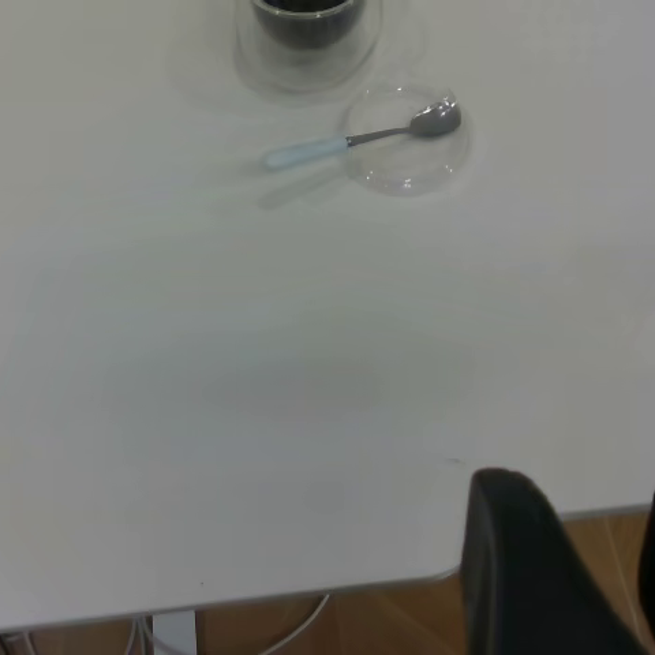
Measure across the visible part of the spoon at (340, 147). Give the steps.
True size ≈ 13.3 cm
Edges: (270, 170), (460, 111)
Size in pixels = √((460 − 270)² + (170 − 111)²) = 199 px
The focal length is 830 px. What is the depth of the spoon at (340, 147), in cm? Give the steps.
Depth = focal length × true size / size in pixels = 830 × 13.3 / 199 = 55.5 cm
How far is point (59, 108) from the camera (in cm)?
59.7
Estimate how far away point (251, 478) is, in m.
0.47
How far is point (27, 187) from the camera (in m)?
0.57
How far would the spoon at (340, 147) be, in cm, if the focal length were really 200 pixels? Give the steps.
Depth = focal length × true size / size in pixels = 200 × 13.3 / 199 = 13.4 cm
